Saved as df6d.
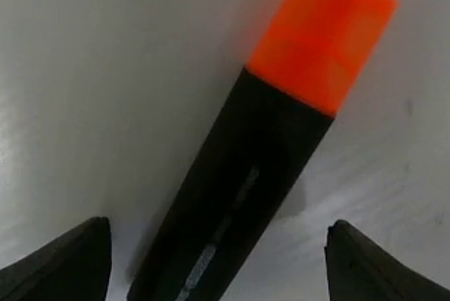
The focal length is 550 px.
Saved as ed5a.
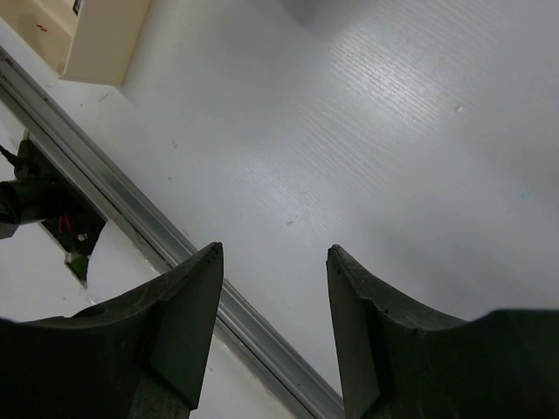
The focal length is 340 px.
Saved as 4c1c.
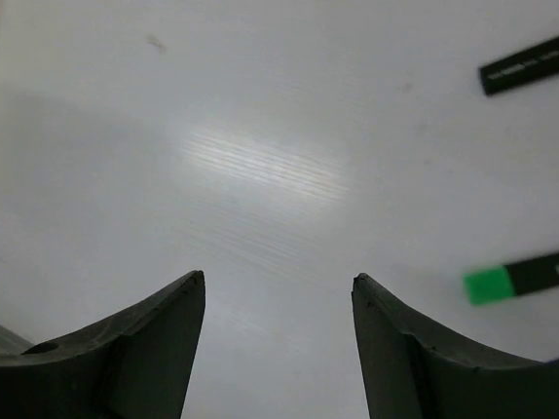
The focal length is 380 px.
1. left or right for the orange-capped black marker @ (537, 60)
right
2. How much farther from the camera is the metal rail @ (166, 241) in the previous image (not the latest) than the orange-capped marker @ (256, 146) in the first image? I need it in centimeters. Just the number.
28.9
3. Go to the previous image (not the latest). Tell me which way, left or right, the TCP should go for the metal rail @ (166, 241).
left
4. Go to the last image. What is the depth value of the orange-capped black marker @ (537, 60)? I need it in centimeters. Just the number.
28.2
